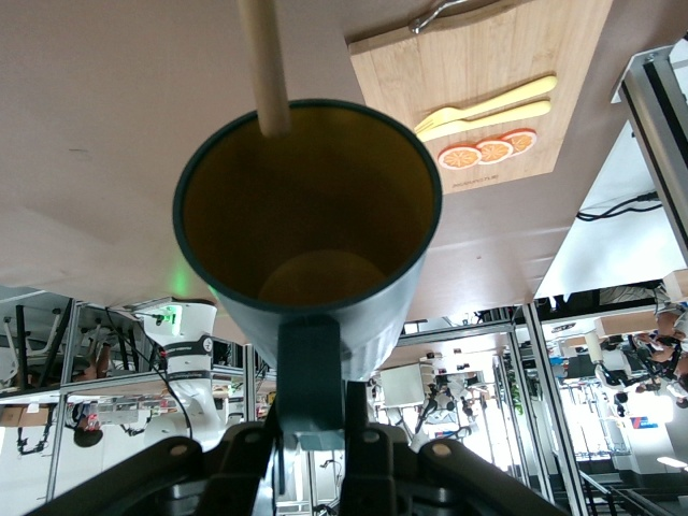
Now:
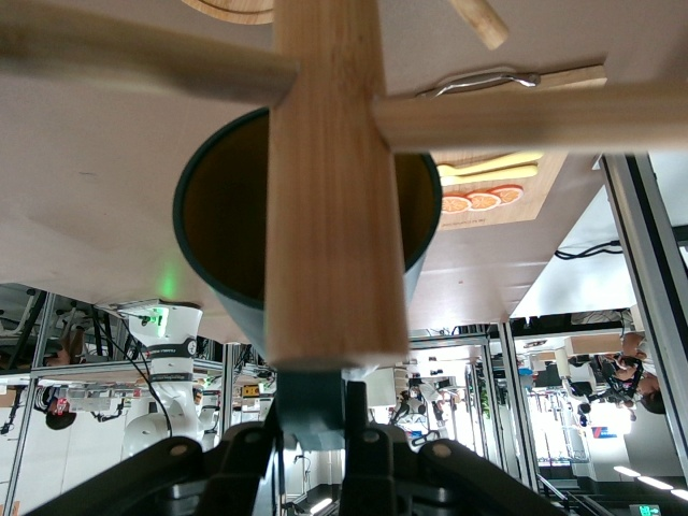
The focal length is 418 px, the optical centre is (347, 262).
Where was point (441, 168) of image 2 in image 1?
[445, 112]
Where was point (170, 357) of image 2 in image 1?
[186, 355]
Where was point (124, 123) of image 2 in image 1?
[104, 83]
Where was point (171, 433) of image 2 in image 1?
[187, 434]
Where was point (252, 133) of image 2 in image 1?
moved
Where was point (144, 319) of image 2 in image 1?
[158, 318]
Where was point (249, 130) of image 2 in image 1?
moved
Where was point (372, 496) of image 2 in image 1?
on the gripper
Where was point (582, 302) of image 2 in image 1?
[609, 275]
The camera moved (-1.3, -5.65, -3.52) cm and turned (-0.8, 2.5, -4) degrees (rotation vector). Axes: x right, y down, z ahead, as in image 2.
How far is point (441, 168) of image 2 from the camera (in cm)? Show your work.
In image 1: (445, 112)
Lens distortion: small
With the camera's turn undone = (445, 112) rotated by (0.8, -2.5, 4) degrees = (437, 113)
Disparity in y = 113 - 168 = -55 px
Pixels from centre = 113 - 262 = -149 px
Depth = (focal length × move down - pixels from centre × move ahead) / disparity = (418 × (-5.65) - (-149) × (-3.52)) / (-55) = (-2361.7 - 524.48) / (-55) = -2886.18 / (-55) = 52.5 cm
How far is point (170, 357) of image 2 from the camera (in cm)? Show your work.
In image 1: (186, 355)
Lens distortion: small
With the camera's turn undone = (186, 355) rotated by (0.8, -2.5, 4) degrees = (159, 338)
Disparity in y = 338 - 357 = -19 px
Pixels from centre = 338 - 262 = 76 px
Depth = (focal length × move down - pixels from centre × move ahead) / disparity = (418 × (-5.65) - 76 × (-3.52)) / (-19) = (-2361.7 - (-267.52)) / (-19) = -2094.18 / (-19) = 110.2 cm
